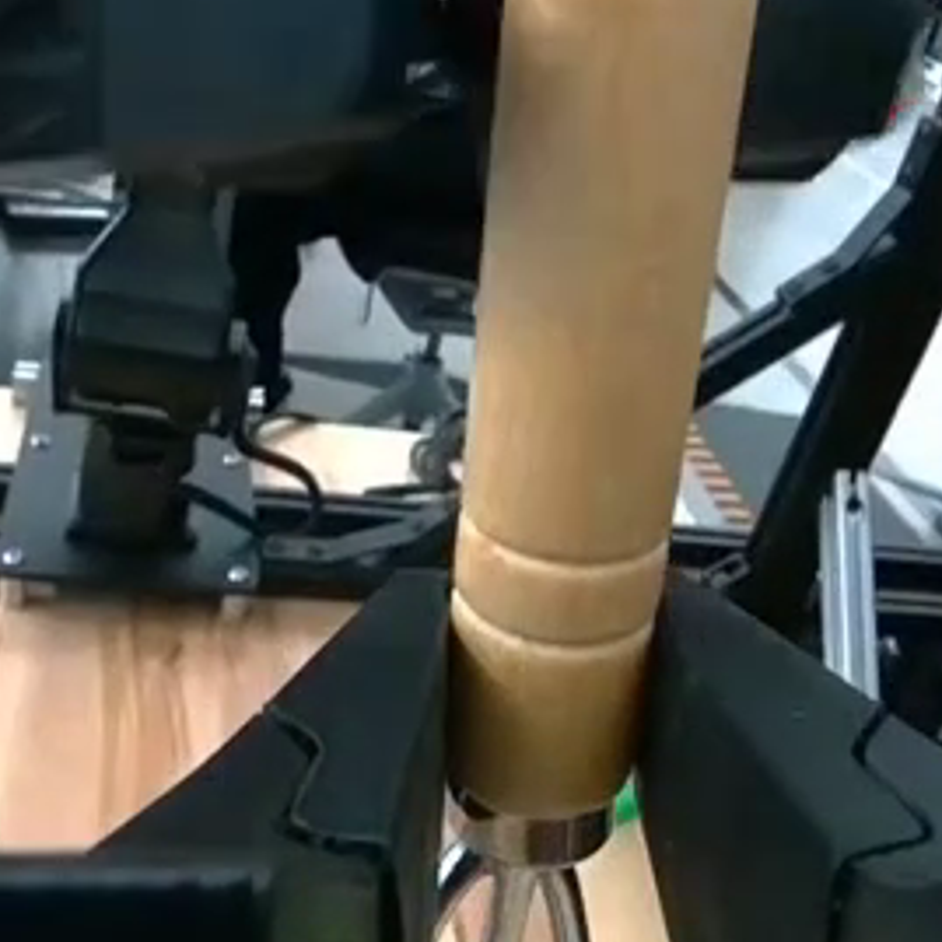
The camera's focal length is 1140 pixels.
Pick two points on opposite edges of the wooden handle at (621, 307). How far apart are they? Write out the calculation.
Actual span: about 1.6 cm
Edges: (481, 293), (700, 315)
Apparent span = sqrt((700 - 481)^2 + (315 - 293)^2) = 220 px
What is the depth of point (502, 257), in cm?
8.2
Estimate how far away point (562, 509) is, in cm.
8.6
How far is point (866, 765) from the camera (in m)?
0.067
